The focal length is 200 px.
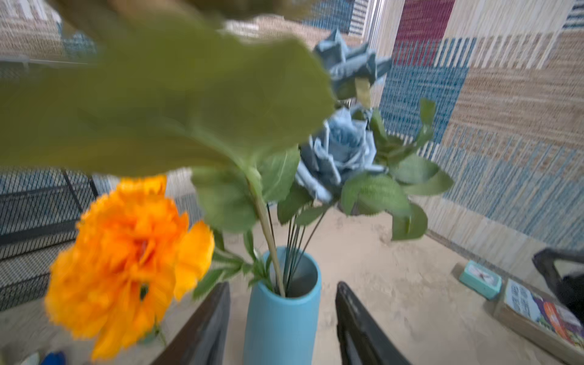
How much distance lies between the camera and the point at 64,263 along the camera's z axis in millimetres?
97

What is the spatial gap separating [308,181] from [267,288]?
0.119 m

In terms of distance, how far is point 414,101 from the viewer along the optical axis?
2.085 feet

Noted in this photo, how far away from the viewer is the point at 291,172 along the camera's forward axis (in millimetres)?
136

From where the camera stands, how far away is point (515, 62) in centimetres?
45.6

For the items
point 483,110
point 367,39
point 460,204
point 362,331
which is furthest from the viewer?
point 367,39

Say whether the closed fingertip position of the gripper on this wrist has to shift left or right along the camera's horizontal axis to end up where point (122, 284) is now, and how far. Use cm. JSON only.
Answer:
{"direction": "left", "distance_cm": 7.0}

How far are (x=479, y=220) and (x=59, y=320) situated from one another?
31.78 inches

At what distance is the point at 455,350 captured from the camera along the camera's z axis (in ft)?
1.192

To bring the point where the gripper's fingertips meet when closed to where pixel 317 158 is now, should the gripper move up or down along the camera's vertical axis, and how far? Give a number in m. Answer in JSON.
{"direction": "up", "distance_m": 0.063}

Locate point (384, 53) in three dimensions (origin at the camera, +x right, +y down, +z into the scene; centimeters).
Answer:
(34.6, -38.3, 68.0)

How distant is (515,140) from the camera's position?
480mm

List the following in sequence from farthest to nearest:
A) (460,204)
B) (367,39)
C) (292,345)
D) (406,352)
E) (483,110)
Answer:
(367,39)
(460,204)
(483,110)
(406,352)
(292,345)

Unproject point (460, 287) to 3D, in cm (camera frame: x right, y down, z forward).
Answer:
(42.1, 24.3, 47.6)

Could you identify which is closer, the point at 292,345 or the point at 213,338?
the point at 213,338

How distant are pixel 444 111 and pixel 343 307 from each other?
2.278 ft

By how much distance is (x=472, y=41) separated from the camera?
50.4 centimetres

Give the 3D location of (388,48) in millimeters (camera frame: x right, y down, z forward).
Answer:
(354, -391, 666)

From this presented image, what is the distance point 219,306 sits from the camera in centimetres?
7.8

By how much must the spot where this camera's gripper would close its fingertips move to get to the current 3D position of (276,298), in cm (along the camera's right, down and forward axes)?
(-0.4, 5.8, 10.0)

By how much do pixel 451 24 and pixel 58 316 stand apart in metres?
0.818

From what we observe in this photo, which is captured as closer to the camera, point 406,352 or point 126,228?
point 126,228

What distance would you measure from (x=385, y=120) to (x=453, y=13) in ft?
0.970

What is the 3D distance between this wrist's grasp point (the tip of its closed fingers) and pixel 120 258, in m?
0.074

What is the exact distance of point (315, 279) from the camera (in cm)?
22.5

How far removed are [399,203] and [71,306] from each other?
20.8 centimetres

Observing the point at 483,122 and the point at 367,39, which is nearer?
the point at 483,122
